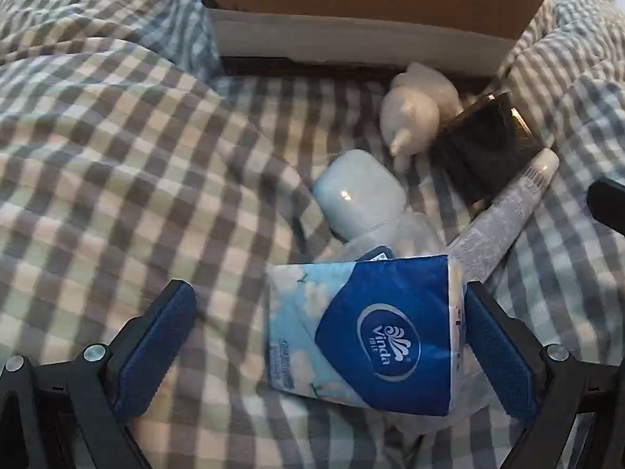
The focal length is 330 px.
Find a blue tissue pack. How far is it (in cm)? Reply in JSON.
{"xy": [364, 329], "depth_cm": 9.6}
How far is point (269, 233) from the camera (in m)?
0.142
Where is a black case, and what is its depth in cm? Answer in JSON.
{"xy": [486, 143], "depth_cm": 17.5}
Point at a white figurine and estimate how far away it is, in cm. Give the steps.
Position in the image: (417, 110)
Endpoints: (387, 92), (436, 136)
Apparent span = √((436 − 387)² + (136 − 92)²) = 66 px
Actual span ≈ 4.0 cm
Distance = focal length × actual span / apparent span = 330 × 4.0 / 66 = 20.0 cm
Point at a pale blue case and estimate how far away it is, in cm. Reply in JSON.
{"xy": [358, 191], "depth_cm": 16.6}
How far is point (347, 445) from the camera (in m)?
0.096
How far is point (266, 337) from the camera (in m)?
0.117
